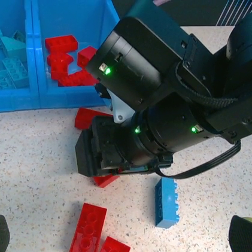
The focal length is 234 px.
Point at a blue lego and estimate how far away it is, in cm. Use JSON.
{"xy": [166, 202], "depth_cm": 31.5}
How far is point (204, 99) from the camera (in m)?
0.16
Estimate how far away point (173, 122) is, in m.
0.20
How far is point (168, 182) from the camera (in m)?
0.33
